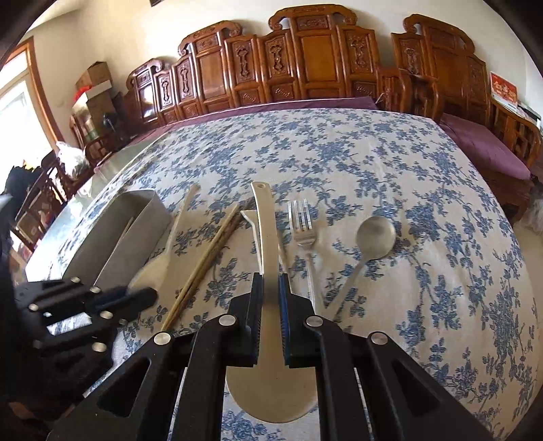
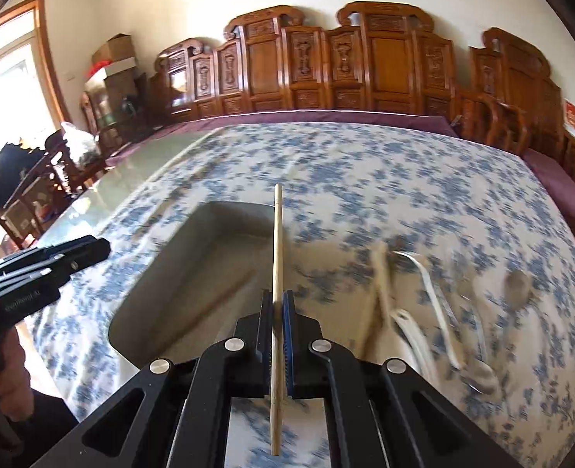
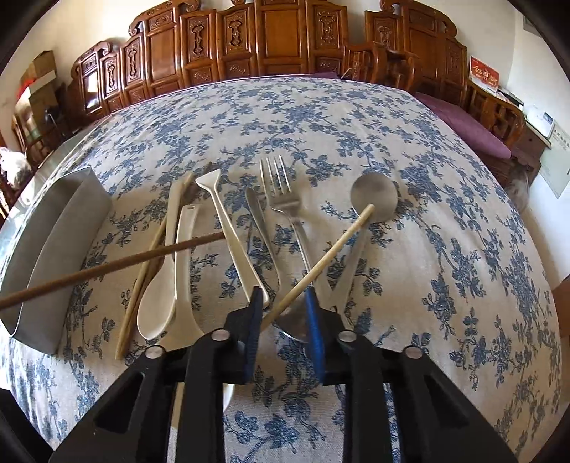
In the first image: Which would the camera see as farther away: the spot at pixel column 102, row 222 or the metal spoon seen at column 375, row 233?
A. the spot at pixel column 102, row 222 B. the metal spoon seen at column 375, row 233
A
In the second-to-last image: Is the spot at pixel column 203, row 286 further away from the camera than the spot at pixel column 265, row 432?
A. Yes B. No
A
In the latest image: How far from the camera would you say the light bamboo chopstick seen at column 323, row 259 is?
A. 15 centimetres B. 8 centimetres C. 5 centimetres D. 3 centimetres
A
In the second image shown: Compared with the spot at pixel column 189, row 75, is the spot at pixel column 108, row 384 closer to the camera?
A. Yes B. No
A
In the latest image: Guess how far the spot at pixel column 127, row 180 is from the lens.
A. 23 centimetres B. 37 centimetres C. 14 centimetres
A
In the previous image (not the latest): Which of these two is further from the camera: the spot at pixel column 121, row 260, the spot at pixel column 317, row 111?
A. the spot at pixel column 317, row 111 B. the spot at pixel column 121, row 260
A
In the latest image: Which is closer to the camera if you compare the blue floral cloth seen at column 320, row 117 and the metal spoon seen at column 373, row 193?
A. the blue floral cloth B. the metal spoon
B
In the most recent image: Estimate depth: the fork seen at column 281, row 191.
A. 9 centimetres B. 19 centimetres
B
